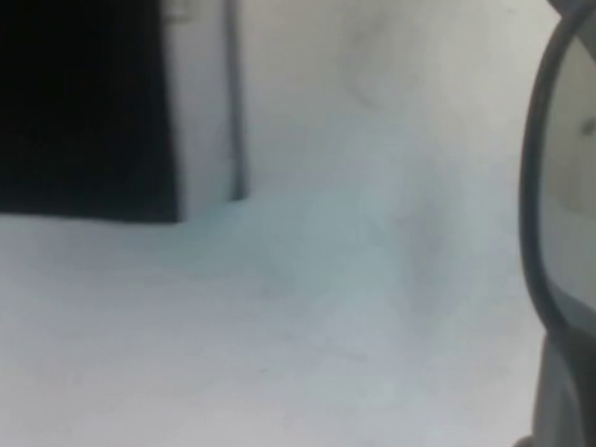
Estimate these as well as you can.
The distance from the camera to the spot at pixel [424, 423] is 21.4cm.
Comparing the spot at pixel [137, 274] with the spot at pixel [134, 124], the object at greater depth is the spot at pixel [137, 274].
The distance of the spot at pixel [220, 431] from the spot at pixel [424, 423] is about 6.4cm.
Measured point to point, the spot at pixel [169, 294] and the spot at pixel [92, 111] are 6.5cm apart.
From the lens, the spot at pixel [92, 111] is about 19.0cm away.
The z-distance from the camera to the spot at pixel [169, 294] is 23.1cm.
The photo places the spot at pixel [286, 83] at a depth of 20.6cm.
